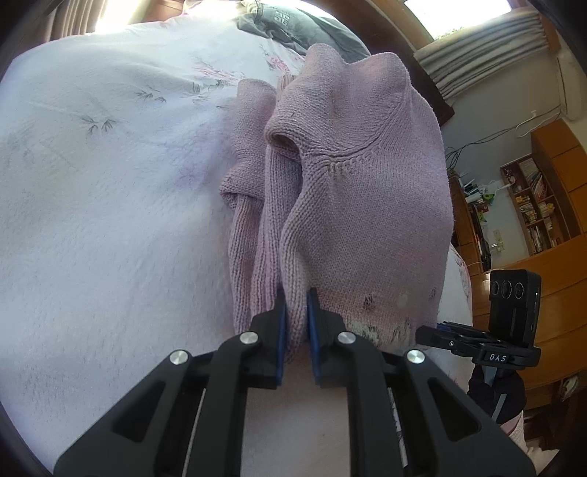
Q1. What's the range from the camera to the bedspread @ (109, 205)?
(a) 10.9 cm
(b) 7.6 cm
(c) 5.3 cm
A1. (a) 10.9 cm

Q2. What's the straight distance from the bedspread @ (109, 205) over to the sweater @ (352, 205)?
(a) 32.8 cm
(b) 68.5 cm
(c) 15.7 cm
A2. (c) 15.7 cm

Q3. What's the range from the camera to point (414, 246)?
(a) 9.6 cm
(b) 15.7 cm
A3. (b) 15.7 cm

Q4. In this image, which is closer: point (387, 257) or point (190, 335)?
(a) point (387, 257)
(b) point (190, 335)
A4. (b) point (190, 335)

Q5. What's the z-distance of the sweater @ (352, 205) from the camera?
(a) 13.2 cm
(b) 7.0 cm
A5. (a) 13.2 cm

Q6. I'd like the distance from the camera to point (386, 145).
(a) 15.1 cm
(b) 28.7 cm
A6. (a) 15.1 cm

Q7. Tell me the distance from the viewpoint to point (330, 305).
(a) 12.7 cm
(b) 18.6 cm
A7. (a) 12.7 cm

